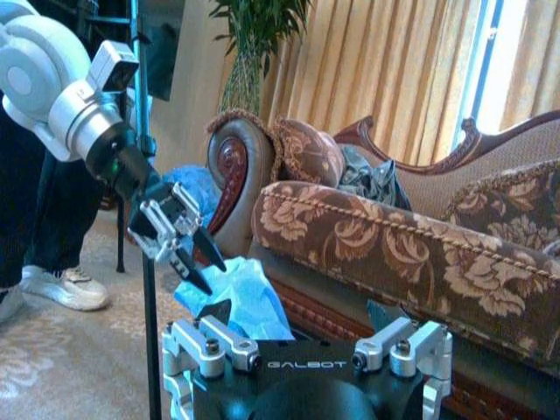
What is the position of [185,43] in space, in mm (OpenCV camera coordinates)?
(-878, -1175, 2575)

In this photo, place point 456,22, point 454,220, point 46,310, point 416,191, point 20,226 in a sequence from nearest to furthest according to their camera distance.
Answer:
point 20,226
point 46,310
point 454,220
point 416,191
point 456,22

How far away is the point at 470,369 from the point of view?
0.823m

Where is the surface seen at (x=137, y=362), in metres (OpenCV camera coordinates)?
(-0.386, 0.293, 0.755)

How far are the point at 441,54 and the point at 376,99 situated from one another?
51.8 cm

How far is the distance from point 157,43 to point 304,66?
127.0 cm

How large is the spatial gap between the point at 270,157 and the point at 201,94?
195.4 centimetres

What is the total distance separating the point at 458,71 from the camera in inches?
83.39

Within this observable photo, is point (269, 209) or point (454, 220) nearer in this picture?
point (269, 209)

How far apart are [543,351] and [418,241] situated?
1.090 feet

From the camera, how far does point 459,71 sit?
6.939 feet

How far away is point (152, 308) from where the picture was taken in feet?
1.842

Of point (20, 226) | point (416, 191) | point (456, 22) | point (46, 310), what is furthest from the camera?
point (456, 22)

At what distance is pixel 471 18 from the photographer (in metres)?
2.116

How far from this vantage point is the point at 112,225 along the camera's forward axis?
1.785 m

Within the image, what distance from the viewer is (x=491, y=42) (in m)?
2.180

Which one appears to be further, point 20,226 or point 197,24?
point 197,24

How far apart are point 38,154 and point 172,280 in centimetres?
69.5

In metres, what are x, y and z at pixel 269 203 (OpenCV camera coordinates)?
(-0.047, -0.034, 1.049)

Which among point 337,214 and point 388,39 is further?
point 388,39

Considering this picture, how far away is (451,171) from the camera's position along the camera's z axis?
1650 mm

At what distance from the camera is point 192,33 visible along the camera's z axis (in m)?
2.602

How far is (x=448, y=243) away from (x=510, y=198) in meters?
0.736
